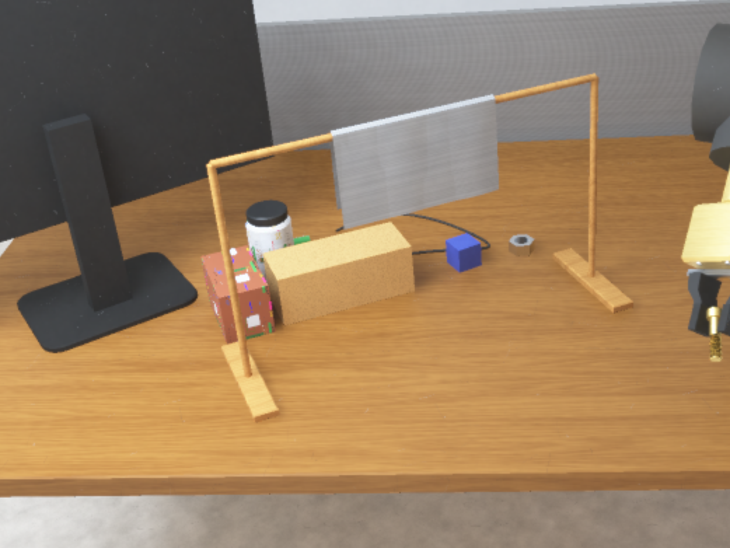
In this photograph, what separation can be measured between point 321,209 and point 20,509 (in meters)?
1.069

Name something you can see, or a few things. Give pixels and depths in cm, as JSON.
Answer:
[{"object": "block", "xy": [464, 252], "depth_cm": 149.5}, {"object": "bolt", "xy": [715, 335], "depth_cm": 89.4}, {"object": "box", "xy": [248, 295], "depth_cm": 138.1}]

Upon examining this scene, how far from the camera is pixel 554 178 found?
1.732 metres

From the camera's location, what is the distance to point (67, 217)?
56.17 inches

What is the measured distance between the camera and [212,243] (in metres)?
1.648

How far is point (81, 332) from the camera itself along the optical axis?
1.445 metres

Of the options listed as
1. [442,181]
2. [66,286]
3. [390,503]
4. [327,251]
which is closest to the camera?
[442,181]

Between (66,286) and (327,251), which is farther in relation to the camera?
(66,286)

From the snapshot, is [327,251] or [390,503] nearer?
[327,251]

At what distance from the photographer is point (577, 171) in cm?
174.6

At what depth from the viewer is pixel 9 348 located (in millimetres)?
1448

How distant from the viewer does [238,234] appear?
1.664m

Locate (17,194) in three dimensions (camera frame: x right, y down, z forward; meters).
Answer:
(-0.445, -0.103, 1.390)

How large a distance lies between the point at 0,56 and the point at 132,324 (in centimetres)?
38.6

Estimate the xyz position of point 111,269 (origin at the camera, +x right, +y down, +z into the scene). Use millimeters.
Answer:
(-344, -6, 1474)

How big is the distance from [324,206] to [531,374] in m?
0.554

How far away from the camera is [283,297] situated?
4.629ft

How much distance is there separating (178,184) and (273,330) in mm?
256
